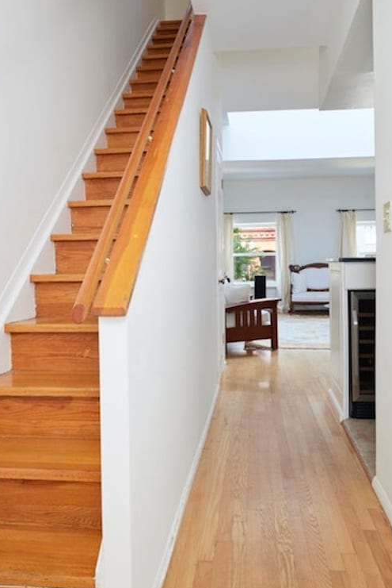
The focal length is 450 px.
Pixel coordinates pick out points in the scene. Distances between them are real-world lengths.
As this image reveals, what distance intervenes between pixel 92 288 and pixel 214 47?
289 centimetres

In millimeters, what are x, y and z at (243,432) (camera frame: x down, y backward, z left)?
(825, -2741, -286)

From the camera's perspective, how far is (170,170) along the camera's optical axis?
1.76 m

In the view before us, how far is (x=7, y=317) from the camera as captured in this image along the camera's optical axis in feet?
6.56

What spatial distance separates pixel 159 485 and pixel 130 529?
0.35 m

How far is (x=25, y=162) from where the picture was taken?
221cm

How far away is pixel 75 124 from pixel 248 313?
2.89 m

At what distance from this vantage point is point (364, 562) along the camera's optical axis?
157cm

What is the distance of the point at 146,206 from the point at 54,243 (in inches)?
47.9

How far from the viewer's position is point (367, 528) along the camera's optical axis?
175cm

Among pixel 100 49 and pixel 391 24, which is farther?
pixel 100 49

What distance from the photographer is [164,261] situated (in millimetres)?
1645

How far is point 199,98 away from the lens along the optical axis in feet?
8.68

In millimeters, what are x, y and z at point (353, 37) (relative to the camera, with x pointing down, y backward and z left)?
(-1460, -2497, -899)

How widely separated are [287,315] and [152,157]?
7.33 metres

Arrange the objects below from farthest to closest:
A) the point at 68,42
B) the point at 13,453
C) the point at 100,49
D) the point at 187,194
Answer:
the point at 100,49, the point at 68,42, the point at 187,194, the point at 13,453

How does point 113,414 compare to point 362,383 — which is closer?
point 113,414

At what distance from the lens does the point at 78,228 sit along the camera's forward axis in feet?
8.79

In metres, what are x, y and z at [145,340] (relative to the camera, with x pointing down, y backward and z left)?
(0.14, -1.35, 0.15)

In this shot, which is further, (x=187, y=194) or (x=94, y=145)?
(x=94, y=145)

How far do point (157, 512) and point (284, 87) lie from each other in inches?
162

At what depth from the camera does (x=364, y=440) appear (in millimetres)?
2500

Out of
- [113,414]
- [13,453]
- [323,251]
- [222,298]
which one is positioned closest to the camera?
[113,414]
